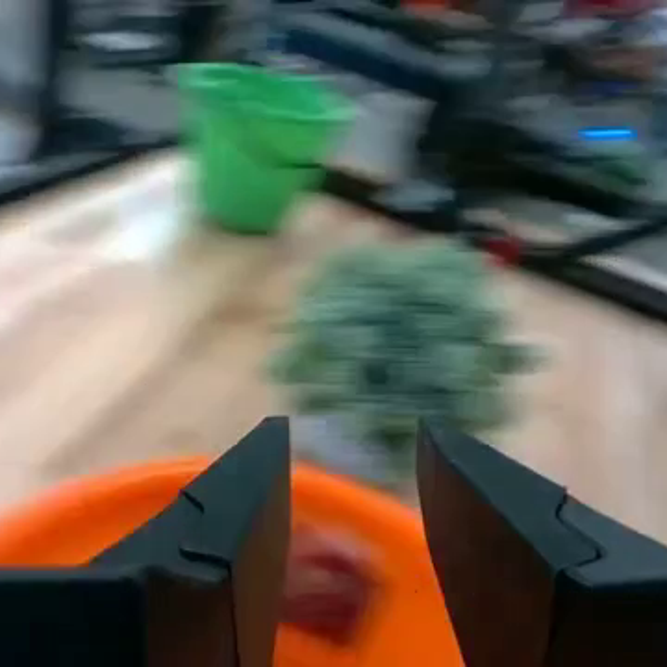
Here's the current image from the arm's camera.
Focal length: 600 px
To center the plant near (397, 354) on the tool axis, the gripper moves 36 millimeters right and 53 millimeters down.
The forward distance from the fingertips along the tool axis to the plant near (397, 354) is 178 millimeters.
